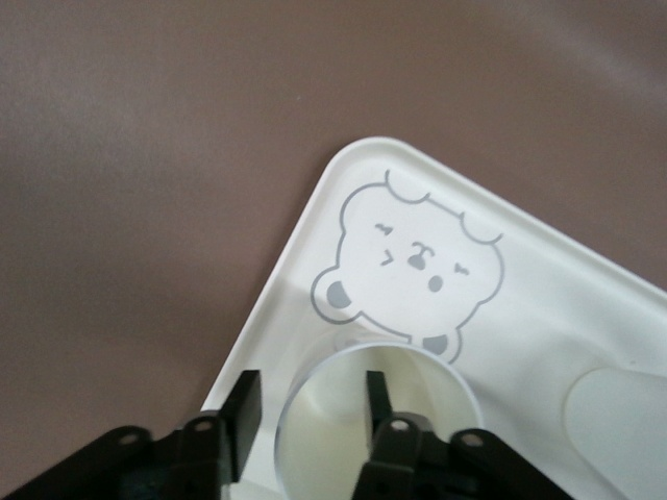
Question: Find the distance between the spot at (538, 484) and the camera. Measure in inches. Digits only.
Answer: 3.6

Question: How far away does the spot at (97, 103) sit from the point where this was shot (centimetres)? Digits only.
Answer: 20.9

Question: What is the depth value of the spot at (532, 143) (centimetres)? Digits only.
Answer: 24.0

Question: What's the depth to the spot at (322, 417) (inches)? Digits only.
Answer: 8.5

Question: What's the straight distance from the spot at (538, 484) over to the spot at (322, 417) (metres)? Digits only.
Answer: 0.141

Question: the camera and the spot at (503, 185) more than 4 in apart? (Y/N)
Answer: Y

